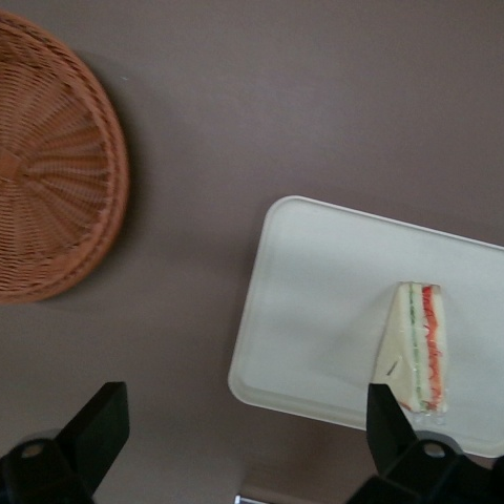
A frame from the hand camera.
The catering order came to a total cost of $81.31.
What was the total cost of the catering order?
$81.31
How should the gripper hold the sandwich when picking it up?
Gently, without squashing it
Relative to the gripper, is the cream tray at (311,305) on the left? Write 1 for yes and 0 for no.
0
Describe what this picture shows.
A wedge-shaped sandwich sits on a white tray on a grey-brown surface, with a round wicker basket at the left and two black gripper fingers at the bottom.
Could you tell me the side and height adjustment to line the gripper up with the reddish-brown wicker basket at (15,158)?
Move the gripper 11.0 inches left and 4.4 inches up.
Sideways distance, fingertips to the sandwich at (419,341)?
Close to 6.4 inches right.
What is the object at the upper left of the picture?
It is a round, reddish-brown woven wicker basket.
